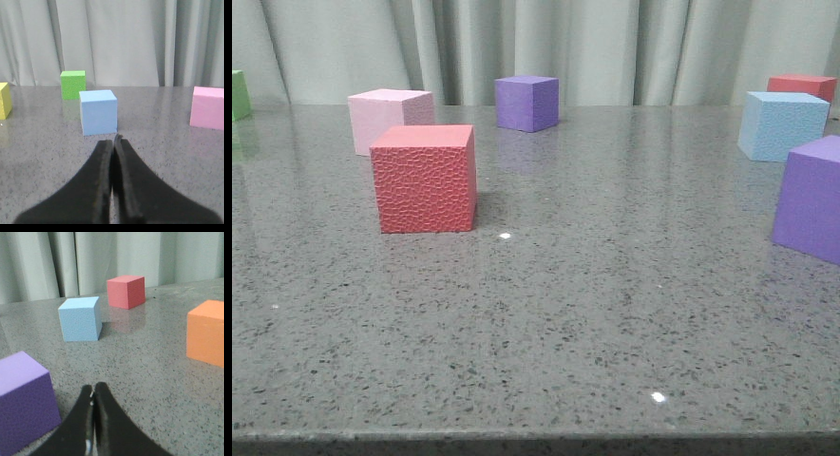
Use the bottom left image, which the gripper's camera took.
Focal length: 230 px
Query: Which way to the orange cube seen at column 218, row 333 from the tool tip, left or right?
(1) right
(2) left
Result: (1)
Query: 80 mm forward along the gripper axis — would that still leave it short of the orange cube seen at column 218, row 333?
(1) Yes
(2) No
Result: (1)
